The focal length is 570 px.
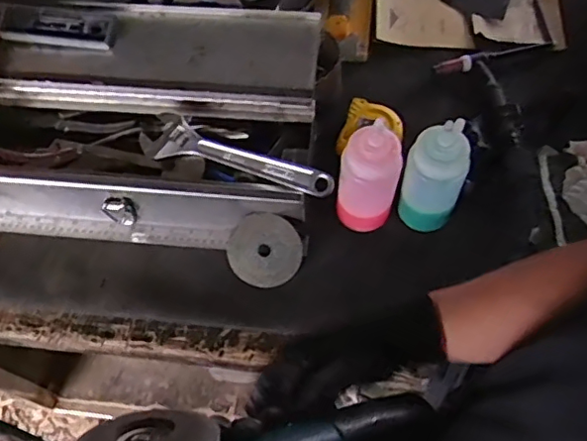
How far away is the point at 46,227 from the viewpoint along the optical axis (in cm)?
75.4

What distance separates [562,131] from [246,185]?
1.449 feet

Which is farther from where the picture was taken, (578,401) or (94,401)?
(94,401)

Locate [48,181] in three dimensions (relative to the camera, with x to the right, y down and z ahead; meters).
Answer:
(-0.287, -0.045, 0.674)

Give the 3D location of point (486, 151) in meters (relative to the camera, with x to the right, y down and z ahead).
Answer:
(0.249, -0.089, 0.729)

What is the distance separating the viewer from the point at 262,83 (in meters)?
0.712

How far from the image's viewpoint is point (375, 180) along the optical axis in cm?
62.2

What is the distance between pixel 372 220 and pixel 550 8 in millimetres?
471

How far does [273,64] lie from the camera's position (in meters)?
0.711

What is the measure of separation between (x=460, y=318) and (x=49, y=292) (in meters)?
0.496

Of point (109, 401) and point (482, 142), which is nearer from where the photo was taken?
point (482, 142)

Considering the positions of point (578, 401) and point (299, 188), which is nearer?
point (578, 401)

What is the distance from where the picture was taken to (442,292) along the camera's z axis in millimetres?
495

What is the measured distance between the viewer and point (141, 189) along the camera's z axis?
66.4 centimetres

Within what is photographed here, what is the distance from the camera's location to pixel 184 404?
51.65 inches

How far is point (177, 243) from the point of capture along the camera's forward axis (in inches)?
28.70

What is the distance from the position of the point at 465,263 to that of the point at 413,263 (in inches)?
2.54

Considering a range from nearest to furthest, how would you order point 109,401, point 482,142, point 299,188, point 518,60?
point 299,188 < point 482,142 < point 518,60 < point 109,401

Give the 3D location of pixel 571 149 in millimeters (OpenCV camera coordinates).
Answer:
(374, -96, 758)

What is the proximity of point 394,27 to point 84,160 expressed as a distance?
0.502 metres

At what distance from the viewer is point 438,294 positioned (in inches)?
19.42

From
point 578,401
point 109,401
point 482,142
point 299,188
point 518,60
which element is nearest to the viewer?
point 578,401

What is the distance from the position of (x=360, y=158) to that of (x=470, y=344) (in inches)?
8.74
